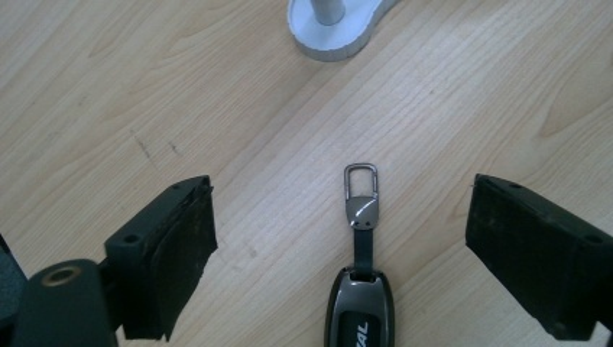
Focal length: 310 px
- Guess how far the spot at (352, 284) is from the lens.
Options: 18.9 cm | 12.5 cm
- 18.9 cm
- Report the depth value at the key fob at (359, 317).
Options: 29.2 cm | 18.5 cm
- 18.5 cm
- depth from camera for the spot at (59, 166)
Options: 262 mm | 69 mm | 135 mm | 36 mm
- 262 mm
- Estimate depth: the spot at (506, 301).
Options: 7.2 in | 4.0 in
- 7.2 in
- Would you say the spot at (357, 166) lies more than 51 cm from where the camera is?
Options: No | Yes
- No
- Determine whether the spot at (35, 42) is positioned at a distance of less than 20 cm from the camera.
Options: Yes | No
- No
